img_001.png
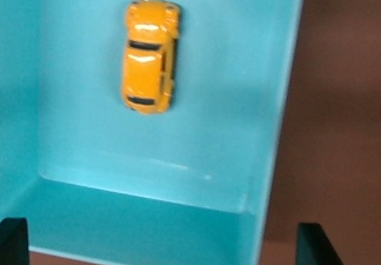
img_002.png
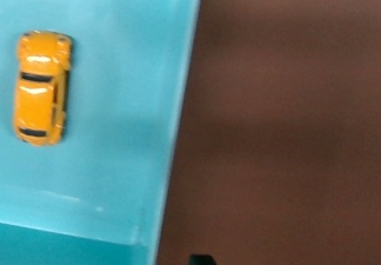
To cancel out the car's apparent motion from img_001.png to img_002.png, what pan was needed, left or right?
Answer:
Left.
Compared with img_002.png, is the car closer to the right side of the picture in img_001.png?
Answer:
Yes.
